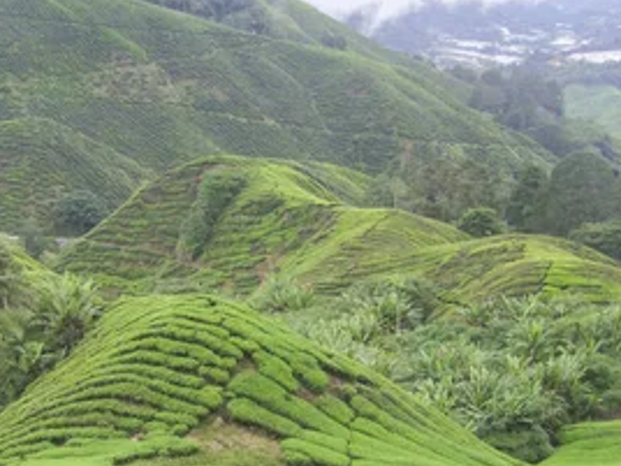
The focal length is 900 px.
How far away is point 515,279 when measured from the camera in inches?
2786

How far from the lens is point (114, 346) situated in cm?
2849

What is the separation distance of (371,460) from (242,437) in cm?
358

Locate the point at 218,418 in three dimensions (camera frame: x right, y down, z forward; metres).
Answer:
(-2.58, 5.25, 25.06)

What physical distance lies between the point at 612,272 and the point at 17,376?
183 ft

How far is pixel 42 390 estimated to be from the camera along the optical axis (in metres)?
28.5

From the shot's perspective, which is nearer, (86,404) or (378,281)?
(86,404)

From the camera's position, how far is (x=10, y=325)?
31970mm

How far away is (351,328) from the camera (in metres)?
54.7

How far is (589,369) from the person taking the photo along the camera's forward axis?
50.5 meters

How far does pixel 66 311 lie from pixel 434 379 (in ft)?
66.8

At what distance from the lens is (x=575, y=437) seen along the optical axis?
45708mm

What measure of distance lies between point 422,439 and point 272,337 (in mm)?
5662

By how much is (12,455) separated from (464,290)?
172 feet

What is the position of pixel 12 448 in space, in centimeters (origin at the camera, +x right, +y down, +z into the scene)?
(-854, 617, 2472)

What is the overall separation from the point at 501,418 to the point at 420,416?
1293cm

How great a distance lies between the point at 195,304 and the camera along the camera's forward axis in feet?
99.1

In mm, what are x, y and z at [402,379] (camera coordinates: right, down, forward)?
(4549, 7402, 45762)

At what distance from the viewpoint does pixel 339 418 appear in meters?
27.0
